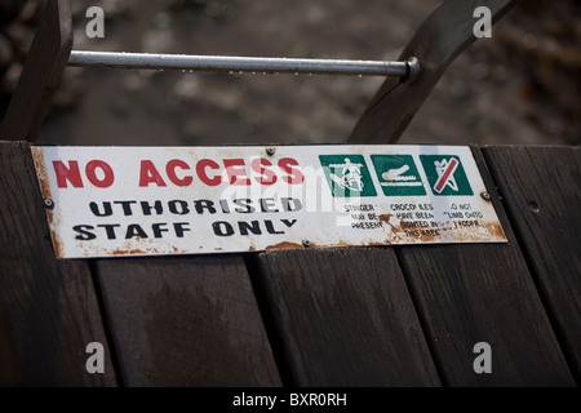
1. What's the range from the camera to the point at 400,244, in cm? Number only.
126.8
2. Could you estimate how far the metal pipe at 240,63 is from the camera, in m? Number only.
1.364
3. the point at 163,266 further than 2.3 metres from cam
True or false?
False.
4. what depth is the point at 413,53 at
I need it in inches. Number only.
58.0
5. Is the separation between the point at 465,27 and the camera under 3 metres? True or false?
True.
